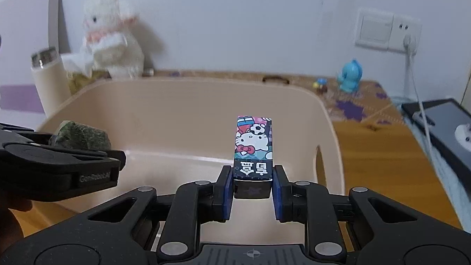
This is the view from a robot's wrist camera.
**i need the depth for the wooden table near (377, 153)
(in mm) A rough figure will do. Reply in plain English.**
The wooden table near (377, 153) sits about 372 mm away.

**Can you estimate how long the blue figurine near (351, 76) is? (in mm) A rough figure will do. Reply in plain English.**
That's around 74 mm.

